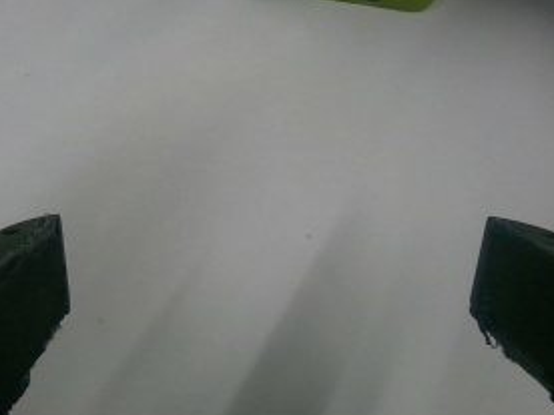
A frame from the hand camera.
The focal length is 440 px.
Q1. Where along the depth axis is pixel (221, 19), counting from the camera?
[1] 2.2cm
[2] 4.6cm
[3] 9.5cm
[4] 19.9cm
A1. 4

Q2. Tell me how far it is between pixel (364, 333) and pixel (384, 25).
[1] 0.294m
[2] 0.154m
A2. 2

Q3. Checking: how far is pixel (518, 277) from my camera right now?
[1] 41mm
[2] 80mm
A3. 2

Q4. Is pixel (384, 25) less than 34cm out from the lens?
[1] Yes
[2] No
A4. 1

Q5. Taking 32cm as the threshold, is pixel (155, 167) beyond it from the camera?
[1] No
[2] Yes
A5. 1

